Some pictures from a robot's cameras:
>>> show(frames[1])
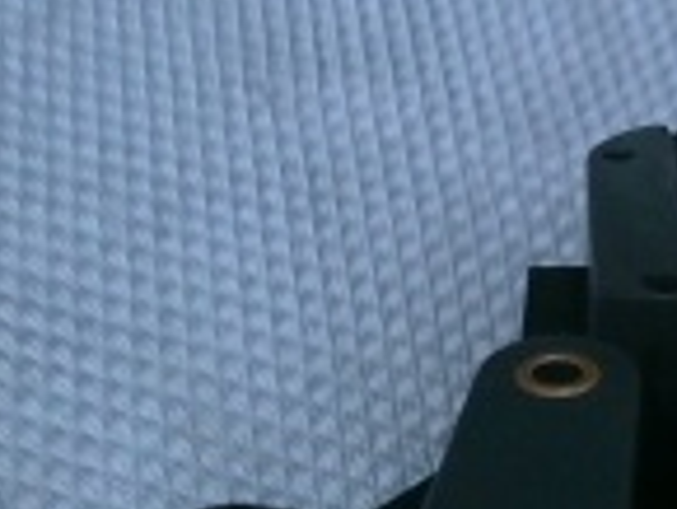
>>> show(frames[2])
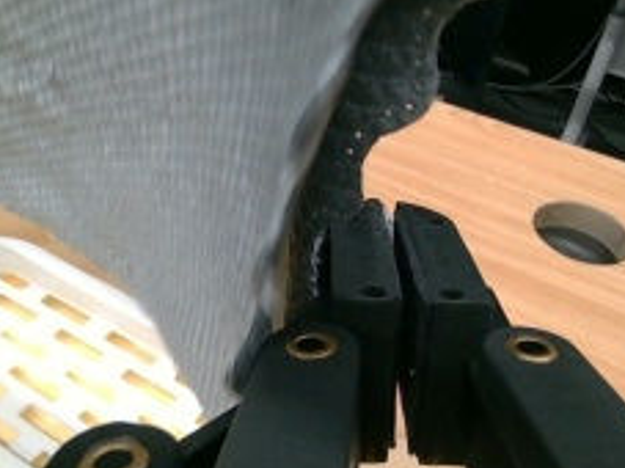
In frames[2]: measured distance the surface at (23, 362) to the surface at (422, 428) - 16.9 centimetres
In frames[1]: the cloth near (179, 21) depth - 14.2 centimetres
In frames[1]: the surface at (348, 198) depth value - 11.9 centimetres
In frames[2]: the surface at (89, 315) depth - 22.3 centimetres
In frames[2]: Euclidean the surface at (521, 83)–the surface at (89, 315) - 177.7 centimetres
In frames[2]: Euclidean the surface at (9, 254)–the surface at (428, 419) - 20.0 centimetres
